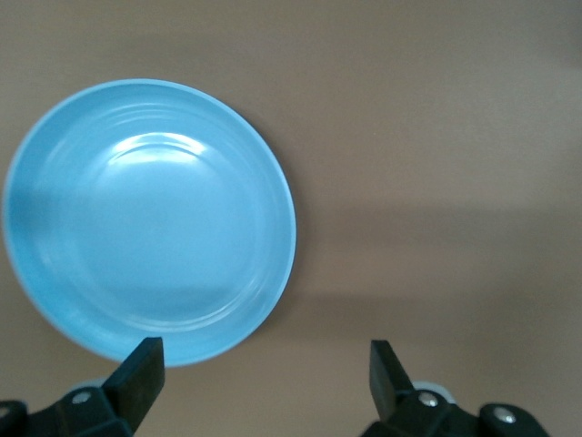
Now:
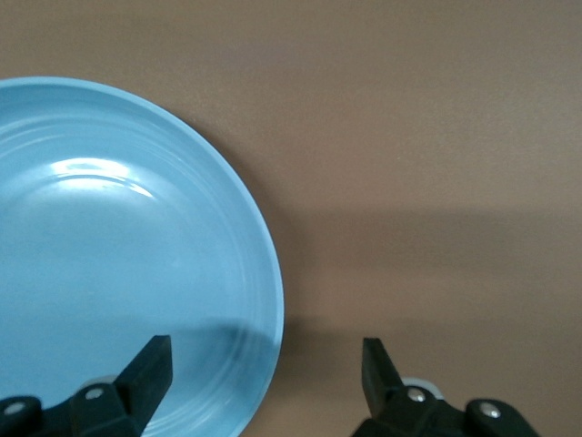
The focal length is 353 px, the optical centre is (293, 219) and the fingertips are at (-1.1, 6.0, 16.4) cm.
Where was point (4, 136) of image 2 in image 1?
[99, 120]
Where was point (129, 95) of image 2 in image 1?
[194, 90]
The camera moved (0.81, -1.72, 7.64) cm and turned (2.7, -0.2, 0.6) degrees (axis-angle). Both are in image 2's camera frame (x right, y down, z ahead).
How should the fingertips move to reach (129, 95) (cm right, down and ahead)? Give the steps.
Same point in image 1: (194, 90)
Lens distortion: small
Corrected for the turn = (194, 90) rotated by (-2.7, 0.2, -0.6) degrees = (196, 110)
Parallax in x = 196 - 129 = 67 px
Pixels from centre = 196 - 293 = -97 px
Depth = (focal length × move right - pixels from centre × move ahead) / parallax = (353 × 0.81 - (-97) × 7.64) / 67 = (285.93 - (-741.08)) / 67 = 1027.01 / 67 = 15.3 cm
Right of the camera = (x - centre x) × depth / focal length = (129 - 293) × 15.3 / 353 = -7.1 cm
Down from the camera = (y - centre y) × depth / focal length = (95 - 219) × 15.3 / 353 = -5.4 cm
Offset = (right, down, depth) - fingertips = (-7.1, -5.4, 15.3) - (-1.1, 6.0, 16.4) = (-6.0, -11.4, -1.1) cm
Would the fingertips close on that exact spot? no
